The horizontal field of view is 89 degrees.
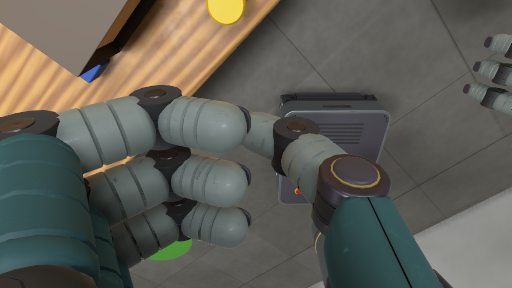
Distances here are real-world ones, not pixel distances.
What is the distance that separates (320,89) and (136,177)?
145.8 centimetres

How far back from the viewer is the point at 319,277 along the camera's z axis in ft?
8.344

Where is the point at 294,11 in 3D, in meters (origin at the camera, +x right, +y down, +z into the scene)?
(0.186, -0.641, 1.271)

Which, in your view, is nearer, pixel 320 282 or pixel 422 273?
pixel 422 273

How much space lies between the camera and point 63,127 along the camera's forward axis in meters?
0.105

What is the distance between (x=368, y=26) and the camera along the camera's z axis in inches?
51.66

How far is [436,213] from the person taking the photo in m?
2.066

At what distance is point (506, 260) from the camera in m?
1.702

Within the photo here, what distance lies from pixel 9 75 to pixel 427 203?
2.428 m

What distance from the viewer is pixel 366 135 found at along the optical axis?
1335 millimetres

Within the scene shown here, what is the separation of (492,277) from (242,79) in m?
2.032

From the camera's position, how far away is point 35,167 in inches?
3.14

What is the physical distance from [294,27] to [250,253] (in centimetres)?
186.4

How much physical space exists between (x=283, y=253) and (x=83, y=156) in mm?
2440

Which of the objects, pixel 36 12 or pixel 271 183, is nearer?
pixel 36 12

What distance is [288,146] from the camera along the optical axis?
162mm

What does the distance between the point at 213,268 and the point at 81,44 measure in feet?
7.875

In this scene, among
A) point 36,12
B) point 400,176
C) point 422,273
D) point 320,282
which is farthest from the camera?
point 320,282

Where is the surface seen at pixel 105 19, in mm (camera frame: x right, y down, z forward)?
(-240, -199, 419)

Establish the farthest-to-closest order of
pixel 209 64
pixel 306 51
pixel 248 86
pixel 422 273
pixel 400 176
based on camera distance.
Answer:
1. pixel 400 176
2. pixel 248 86
3. pixel 306 51
4. pixel 209 64
5. pixel 422 273

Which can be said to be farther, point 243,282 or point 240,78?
point 243,282

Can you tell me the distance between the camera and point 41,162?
84mm

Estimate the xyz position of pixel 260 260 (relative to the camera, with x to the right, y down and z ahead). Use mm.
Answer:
(41, 1055, 2380)
